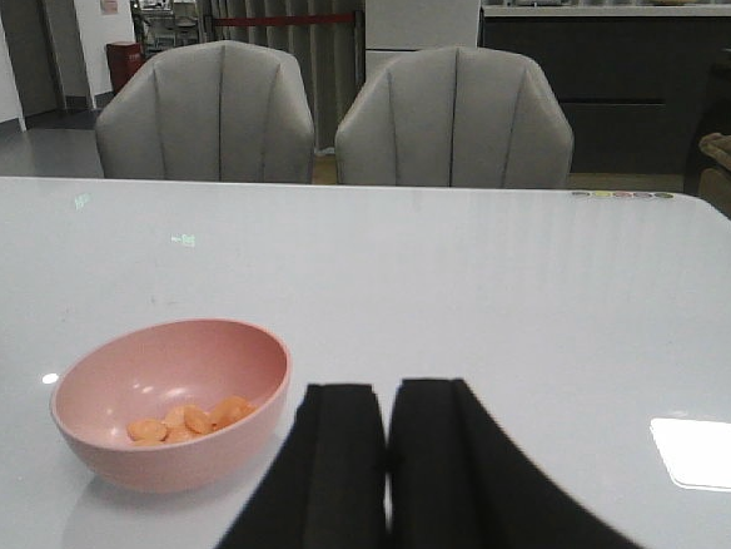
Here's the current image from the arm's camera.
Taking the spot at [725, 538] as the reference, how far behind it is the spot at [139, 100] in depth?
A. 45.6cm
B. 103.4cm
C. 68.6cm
B. 103.4cm
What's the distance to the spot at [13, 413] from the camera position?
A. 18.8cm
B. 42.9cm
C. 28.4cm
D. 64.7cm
B. 42.9cm
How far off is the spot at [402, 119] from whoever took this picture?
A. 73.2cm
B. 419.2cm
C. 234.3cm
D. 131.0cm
D. 131.0cm
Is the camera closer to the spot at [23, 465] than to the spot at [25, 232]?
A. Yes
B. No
A. Yes
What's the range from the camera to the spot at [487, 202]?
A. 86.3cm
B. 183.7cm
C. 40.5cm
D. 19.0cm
A. 86.3cm
